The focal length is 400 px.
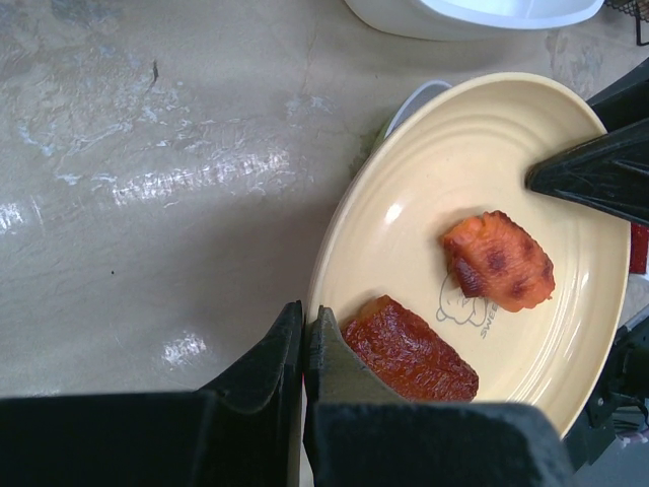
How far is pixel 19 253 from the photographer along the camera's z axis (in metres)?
0.206

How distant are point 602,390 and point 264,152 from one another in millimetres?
500

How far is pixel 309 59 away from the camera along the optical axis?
0.290m

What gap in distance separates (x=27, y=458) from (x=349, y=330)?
12.8 cm

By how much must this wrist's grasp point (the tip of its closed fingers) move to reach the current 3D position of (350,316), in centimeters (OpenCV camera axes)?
(1.6, 0.3, 1.0)

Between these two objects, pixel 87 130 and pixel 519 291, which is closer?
pixel 519 291

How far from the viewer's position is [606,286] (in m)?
0.221

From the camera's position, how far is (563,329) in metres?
0.228

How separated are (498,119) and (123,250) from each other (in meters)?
0.211

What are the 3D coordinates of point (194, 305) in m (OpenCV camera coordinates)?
(-0.087, 0.037, 0.250)

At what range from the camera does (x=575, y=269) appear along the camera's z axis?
0.739 ft

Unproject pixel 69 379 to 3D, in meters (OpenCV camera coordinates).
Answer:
(-0.145, 0.074, 0.217)

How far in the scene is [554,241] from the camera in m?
0.216

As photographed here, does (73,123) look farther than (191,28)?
No

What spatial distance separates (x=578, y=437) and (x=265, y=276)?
43.7 cm

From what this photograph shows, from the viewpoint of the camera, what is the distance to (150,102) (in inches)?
9.31

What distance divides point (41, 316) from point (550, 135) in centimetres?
27.7

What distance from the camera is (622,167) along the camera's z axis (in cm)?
18.4

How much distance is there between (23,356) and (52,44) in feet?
0.552

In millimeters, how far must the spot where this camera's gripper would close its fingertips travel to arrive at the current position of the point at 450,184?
85

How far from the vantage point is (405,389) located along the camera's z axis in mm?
160

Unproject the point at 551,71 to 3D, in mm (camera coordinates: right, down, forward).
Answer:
(249, -198, 443)

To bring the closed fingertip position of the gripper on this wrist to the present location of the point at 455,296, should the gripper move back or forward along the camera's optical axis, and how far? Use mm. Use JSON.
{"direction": "forward", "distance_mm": 42}

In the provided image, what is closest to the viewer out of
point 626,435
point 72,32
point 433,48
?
point 72,32

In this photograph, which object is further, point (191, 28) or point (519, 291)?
point (191, 28)

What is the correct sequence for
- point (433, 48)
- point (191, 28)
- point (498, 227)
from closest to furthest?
point (498, 227)
point (191, 28)
point (433, 48)

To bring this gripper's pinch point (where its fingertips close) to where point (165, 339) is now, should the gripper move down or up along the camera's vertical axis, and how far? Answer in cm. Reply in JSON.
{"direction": "down", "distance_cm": 3.2}
